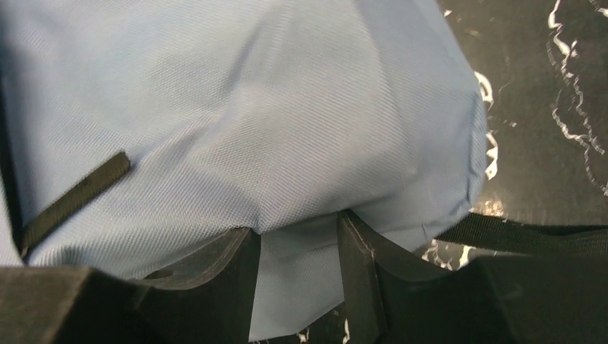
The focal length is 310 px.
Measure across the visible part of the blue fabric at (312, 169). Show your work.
Physical size ≈ 26.6 cm
Endpoints: (16, 169), (484, 169)
Size in pixels = 484 − 16 = 468 px
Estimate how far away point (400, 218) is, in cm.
15.7
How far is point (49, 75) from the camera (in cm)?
18.8
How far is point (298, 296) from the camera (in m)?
0.184
